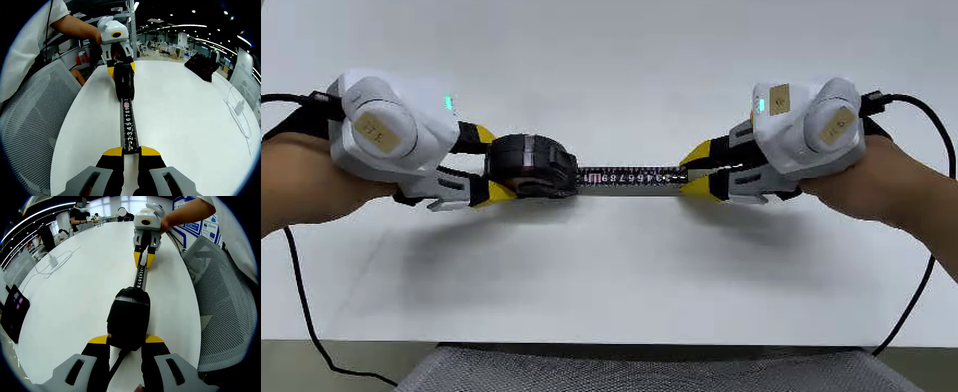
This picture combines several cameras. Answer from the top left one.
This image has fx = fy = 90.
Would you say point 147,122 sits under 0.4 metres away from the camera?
yes
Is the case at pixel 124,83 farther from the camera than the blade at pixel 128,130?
yes
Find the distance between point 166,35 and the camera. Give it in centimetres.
382.1
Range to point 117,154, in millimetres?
81
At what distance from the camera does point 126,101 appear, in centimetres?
19.7
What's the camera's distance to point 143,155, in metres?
0.082
